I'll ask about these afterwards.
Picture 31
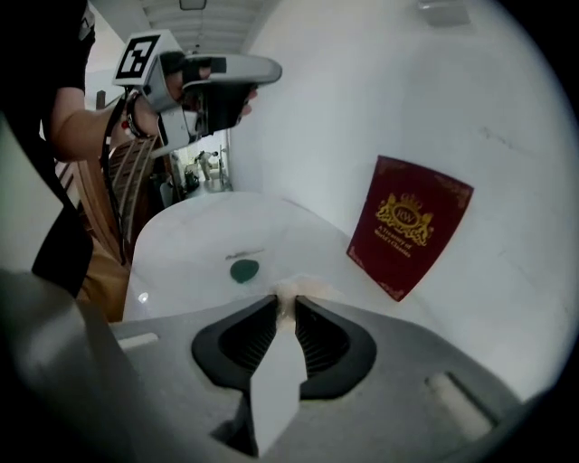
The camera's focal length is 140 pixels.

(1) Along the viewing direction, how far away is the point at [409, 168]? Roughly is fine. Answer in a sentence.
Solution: The distance between the lens and the point at [409, 168] is 154 mm.
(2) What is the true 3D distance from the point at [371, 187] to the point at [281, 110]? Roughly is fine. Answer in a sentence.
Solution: Measured in 3D, the distance from the point at [371, 187] to the point at [281, 110] is 593 mm.
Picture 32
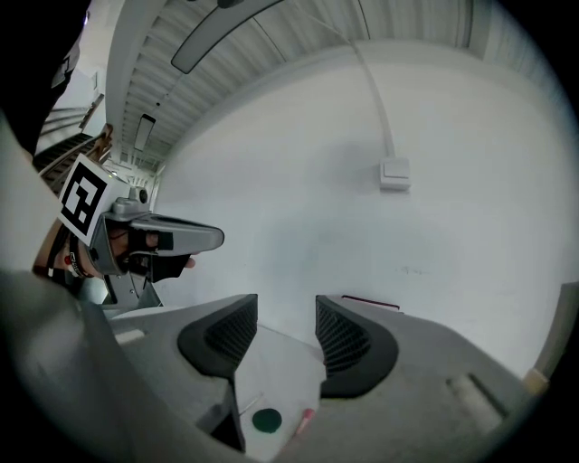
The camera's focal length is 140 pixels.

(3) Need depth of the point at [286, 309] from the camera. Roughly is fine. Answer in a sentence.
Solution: The estimated depth of the point at [286, 309] from the camera is 450 mm.
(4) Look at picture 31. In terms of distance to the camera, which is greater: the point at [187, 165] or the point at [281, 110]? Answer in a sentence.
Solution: Comparing how far the point at [187, 165] and the point at [281, 110] are from the camera, the farther is the point at [187, 165].
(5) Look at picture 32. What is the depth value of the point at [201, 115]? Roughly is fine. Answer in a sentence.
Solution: From where the picture was taken, the point at [201, 115] is about 1228 mm away.
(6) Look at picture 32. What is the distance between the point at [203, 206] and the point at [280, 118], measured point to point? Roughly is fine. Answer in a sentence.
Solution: From the point at [203, 206] to the point at [280, 118] it is 690 mm.
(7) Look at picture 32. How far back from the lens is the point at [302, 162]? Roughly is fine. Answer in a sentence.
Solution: Seen from the camera, the point at [302, 162] lies at a depth of 479 mm.
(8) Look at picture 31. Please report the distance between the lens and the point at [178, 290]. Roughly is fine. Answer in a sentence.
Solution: The point at [178, 290] sits 201 mm from the camera.
